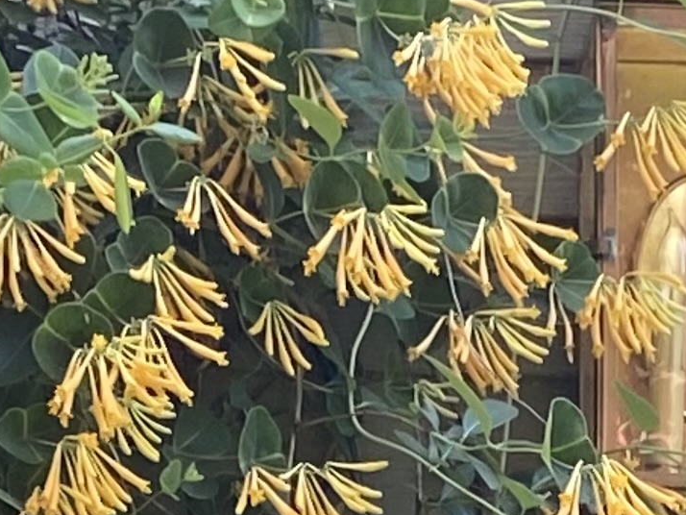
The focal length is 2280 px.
What is the depth value of the candle-style light bulb seen at (672, 339) (cm)? A rough figure will do. 137
Using depth, how far is the candle-style light bulb seen at (672, 339) from the spot at (243, 28) (cm)? A rough figure will do. 33
If you measured straight from the spot at (603, 309) to the spot at (633, 502) with a ruler, what would you get (cm)? A rough figure will do. 13
what is distance of the spot at (243, 28) to the camera
(in cm) A rough figure will do. 121
the depth at the spot at (633, 502) (cm)? A rough figure will do. 123
Quick one: depth of the spot at (603, 309) (cm)? A rough figure will do. 130
What's the distance from my viewpoint to the spot at (19, 313) (cm)? A rough figure will do. 126
